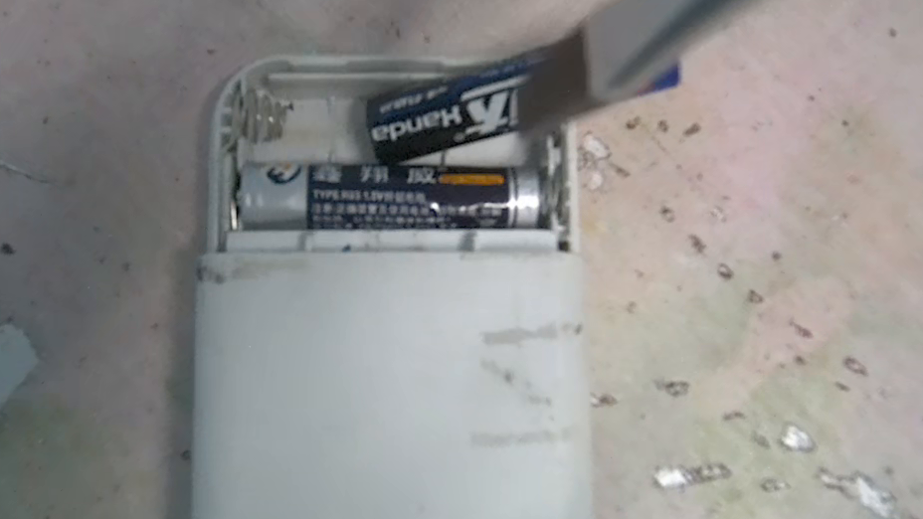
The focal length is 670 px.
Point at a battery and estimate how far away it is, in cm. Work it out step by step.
Pixel: (285, 195)
Edges: (237, 196), (541, 196)
Size in the image = 541 − 237 = 304 px
Actual size ≈ 4.3 cm
Depth = focal length × actual size / size in the image = 670 × 4.3 / 304 = 9.5 cm
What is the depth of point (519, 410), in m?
0.088
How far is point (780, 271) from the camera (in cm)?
10.5
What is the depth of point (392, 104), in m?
0.097
